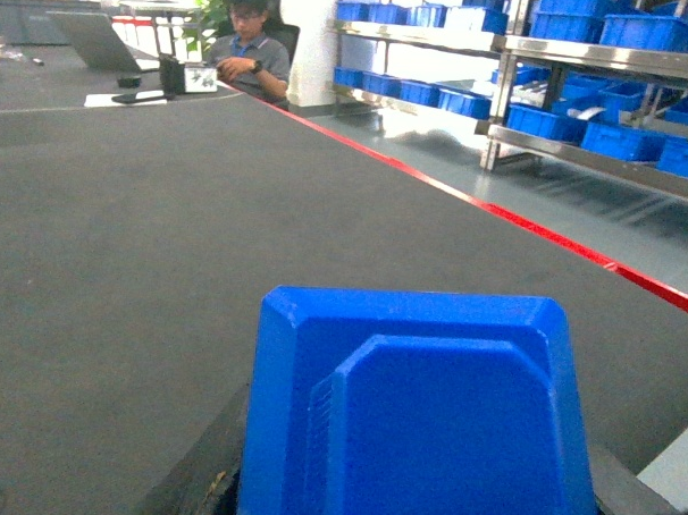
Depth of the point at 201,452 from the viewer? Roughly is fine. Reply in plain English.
From the viewpoint of this photo, the point at 201,452 is 7 centimeters away.
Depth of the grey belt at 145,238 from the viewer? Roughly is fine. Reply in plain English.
From the viewpoint of this photo, the grey belt at 145,238 is 62 centimeters away.
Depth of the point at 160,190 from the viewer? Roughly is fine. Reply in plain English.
From the viewpoint of this photo, the point at 160,190 is 77 centimeters away.
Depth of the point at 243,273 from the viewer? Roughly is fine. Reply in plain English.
From the viewpoint of this photo, the point at 243,273 is 54 centimeters away.
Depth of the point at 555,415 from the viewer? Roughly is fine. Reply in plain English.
From the viewpoint of this photo, the point at 555,415 is 6 centimeters away.
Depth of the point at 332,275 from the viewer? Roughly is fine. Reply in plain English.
From the viewpoint of this photo, the point at 332,275 is 55 centimeters away.
